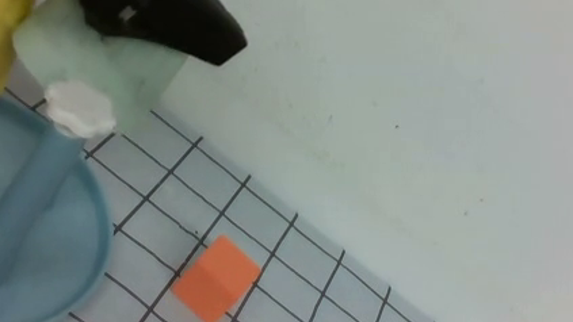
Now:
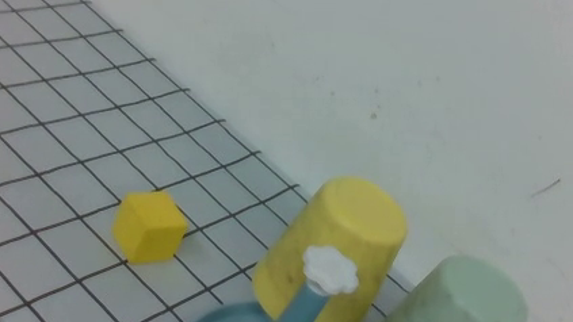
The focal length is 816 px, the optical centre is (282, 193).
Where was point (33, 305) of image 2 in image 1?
out of view
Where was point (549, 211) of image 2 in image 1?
out of view
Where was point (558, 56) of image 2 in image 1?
out of view
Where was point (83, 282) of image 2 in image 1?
out of view
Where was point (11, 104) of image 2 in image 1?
out of view
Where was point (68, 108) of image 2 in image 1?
out of view
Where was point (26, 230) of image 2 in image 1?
out of view
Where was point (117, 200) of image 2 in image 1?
out of view
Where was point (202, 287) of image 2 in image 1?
out of view
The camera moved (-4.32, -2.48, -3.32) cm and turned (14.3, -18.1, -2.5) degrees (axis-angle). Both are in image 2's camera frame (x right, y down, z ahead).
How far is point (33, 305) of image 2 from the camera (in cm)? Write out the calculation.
In image 1: out of view, so can't triangulate
Depth by eye ≈ 45.4 cm
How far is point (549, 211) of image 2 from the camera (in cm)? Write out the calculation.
In image 1: out of view, so can't triangulate
Depth by eye ≈ 53.7 cm
